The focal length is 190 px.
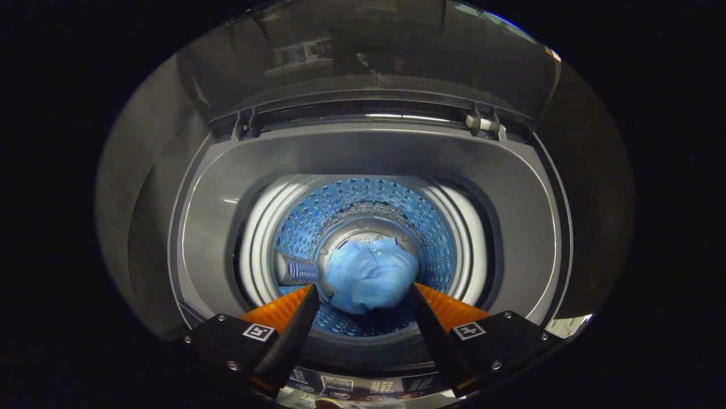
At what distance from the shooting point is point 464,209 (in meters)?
0.178

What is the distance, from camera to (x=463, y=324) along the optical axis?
7.6 centimetres

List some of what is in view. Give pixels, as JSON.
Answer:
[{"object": "perforated drum", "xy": [363, 210]}]

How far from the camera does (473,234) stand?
171 millimetres

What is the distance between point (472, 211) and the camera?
0.177 meters

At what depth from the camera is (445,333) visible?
0.231 feet
